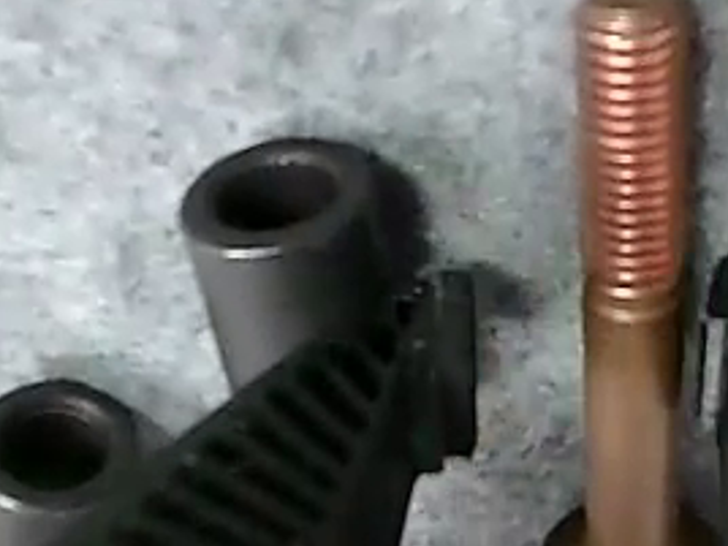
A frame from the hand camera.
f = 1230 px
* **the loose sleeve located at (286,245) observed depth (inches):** 4.5
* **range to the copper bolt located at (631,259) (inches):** 4.5
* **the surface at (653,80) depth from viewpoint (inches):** 4.0
